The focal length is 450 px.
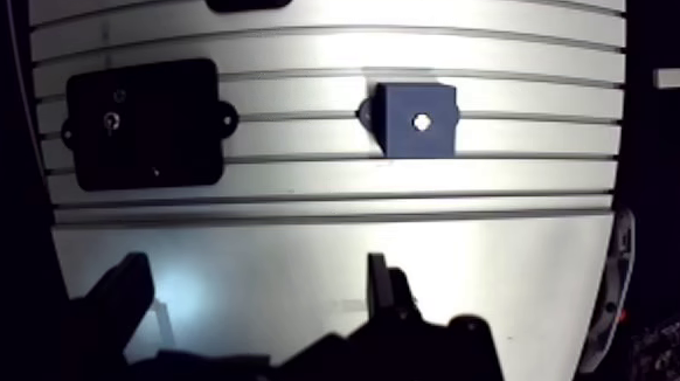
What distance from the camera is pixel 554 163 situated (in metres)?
0.538

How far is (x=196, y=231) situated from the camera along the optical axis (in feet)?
1.763

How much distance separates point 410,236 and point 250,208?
0.659 ft

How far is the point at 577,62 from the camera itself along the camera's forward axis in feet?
1.641

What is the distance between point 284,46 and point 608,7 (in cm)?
42.3

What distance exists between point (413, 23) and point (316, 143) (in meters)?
0.180

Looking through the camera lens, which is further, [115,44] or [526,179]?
[526,179]

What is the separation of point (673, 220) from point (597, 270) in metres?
1.569

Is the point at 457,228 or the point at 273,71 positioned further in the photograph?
the point at 457,228

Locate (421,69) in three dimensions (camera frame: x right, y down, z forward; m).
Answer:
(0.094, -0.142, 0.505)

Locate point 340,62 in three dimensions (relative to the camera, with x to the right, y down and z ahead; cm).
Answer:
(0.1, -14.6, 49.7)

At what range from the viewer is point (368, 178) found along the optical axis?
53.8cm

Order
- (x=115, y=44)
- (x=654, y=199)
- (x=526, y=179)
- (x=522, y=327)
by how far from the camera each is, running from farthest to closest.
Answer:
(x=654, y=199)
(x=522, y=327)
(x=526, y=179)
(x=115, y=44)

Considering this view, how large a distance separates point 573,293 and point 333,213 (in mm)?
373

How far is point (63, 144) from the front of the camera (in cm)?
51.1

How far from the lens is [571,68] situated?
50.2 cm

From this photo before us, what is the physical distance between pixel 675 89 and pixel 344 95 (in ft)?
5.722

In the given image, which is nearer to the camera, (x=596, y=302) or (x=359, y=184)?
(x=359, y=184)

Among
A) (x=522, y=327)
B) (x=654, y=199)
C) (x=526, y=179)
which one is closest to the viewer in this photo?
(x=526, y=179)

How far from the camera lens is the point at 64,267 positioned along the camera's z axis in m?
0.546

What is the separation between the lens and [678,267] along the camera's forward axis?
169.8 cm

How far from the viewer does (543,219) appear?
548 mm

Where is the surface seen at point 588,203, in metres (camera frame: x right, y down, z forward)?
(0.347, 0.015, 0.557)
